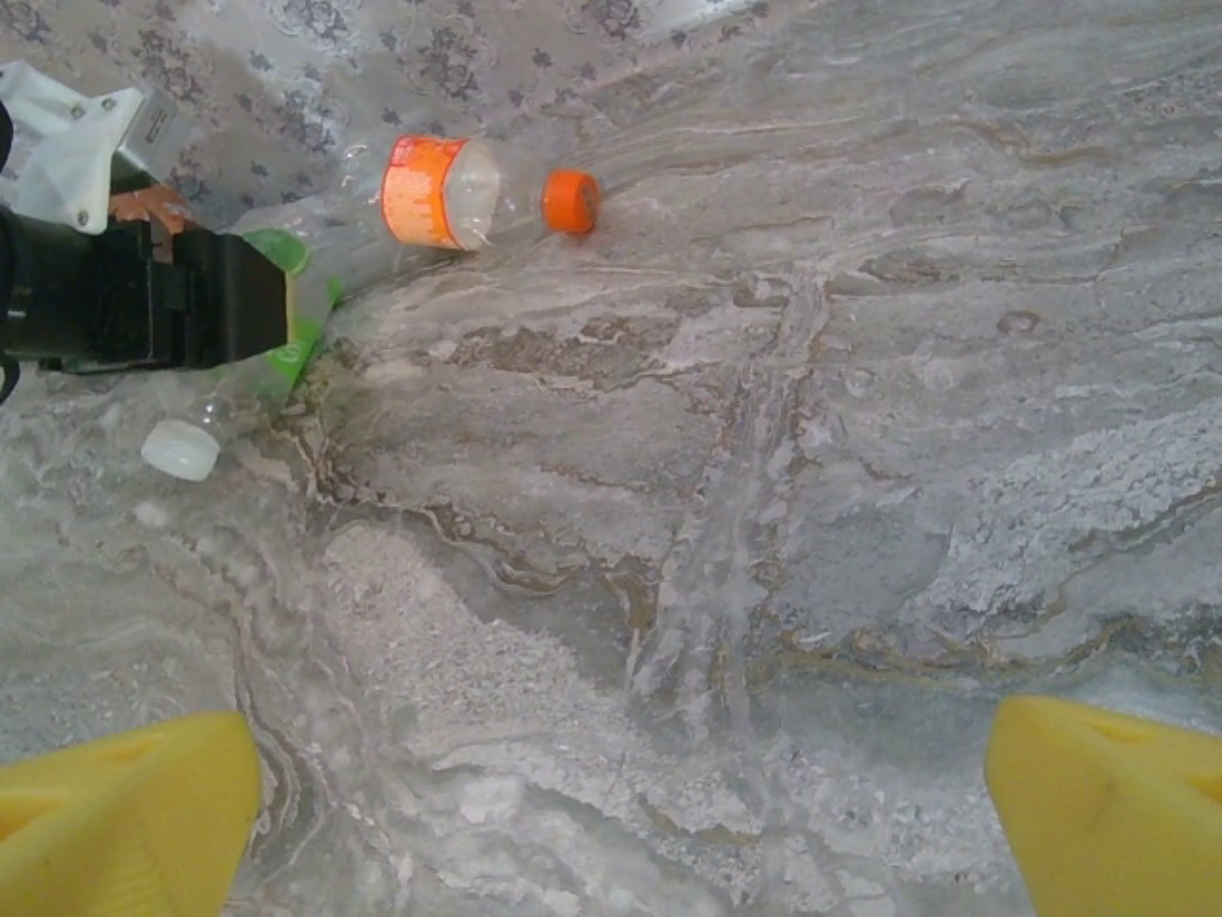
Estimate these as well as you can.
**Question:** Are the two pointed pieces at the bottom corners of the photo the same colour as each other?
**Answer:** Yes, they match.

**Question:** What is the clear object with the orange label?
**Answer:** A plastic bottle

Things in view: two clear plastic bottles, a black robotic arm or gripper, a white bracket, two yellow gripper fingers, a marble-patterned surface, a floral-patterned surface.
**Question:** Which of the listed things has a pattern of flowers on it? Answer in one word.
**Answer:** Surface

**Question:** How wide does the hand have to open to take the orange cap at <571, 201>, in m?
**Answer:** 0.032

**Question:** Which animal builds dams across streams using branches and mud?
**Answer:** The beaver

